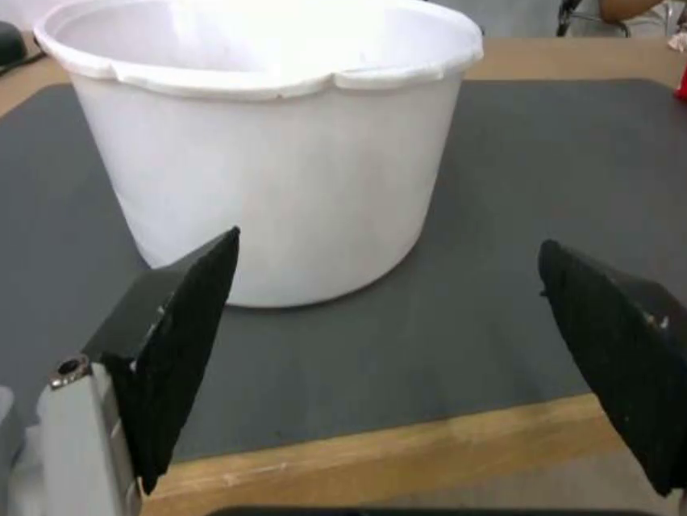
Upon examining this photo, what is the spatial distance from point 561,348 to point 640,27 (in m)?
2.103

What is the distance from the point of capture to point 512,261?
0.792ft

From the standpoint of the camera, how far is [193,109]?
14.4cm

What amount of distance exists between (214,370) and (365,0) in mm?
234

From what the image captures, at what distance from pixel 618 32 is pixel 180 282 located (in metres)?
2.277

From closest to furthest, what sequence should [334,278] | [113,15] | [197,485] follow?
[197,485], [334,278], [113,15]

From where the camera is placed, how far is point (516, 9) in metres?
2.867

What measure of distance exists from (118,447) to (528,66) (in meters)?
0.689

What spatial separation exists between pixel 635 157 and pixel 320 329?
0.353m

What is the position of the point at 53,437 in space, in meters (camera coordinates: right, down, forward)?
(-0.048, 0.022, 0.067)

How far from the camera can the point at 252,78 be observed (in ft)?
0.446

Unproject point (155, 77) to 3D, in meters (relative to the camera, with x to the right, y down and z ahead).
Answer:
(-0.064, -0.046, 0.135)

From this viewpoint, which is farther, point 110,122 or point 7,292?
point 7,292

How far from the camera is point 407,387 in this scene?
6.84 inches

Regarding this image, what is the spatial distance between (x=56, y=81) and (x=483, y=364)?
53.2cm

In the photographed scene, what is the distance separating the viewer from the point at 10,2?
0.641 m

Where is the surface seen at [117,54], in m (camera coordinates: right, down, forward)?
(-0.139, -0.094, 0.247)

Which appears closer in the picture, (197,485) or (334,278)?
(197,485)

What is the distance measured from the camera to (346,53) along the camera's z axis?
1.056 ft

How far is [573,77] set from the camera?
0.570m

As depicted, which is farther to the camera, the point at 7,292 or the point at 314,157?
the point at 7,292

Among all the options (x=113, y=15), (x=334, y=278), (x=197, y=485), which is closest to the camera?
(x=197, y=485)

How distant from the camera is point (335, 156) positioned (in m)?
0.161
